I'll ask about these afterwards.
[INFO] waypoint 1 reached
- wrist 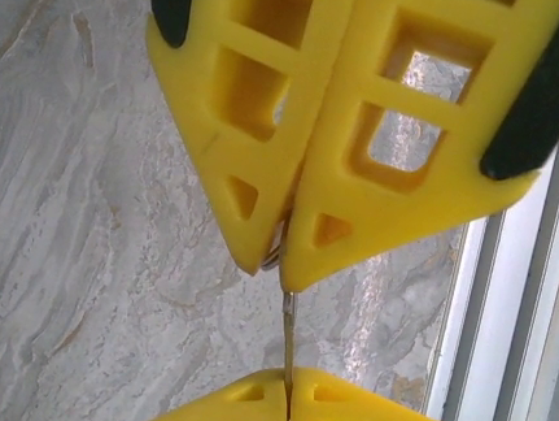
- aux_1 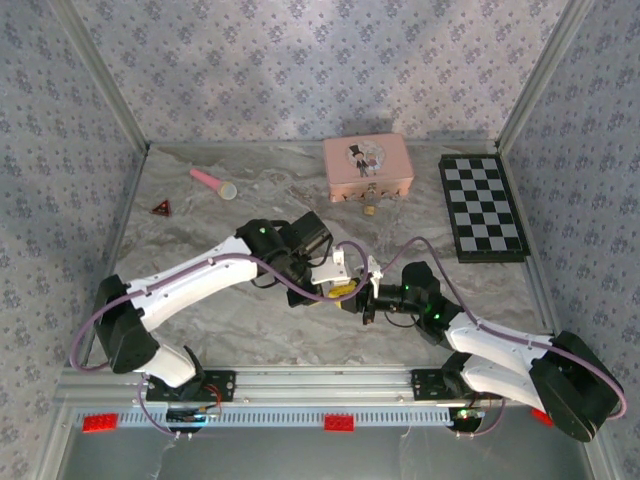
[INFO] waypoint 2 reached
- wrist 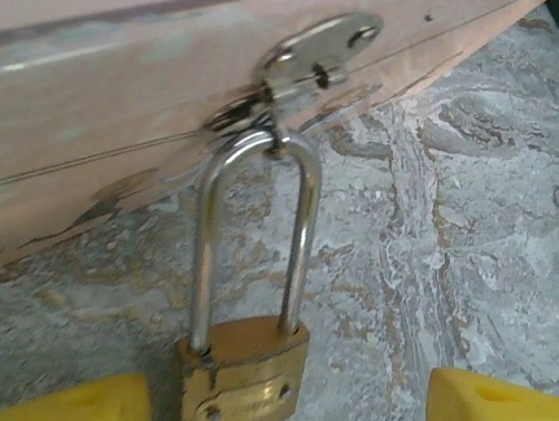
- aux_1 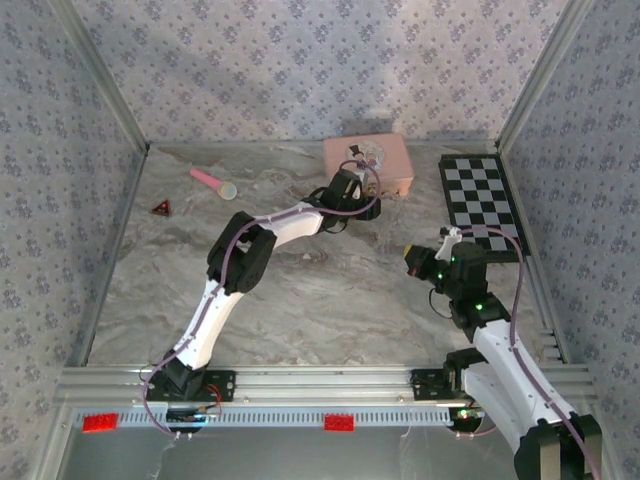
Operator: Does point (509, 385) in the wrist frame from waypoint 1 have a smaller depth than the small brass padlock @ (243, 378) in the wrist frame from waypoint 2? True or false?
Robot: false
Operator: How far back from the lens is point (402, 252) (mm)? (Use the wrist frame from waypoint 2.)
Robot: about 178 mm
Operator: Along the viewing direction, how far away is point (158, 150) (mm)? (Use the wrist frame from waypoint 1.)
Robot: about 229 mm
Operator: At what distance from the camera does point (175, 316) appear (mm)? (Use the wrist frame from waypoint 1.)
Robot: about 240 mm
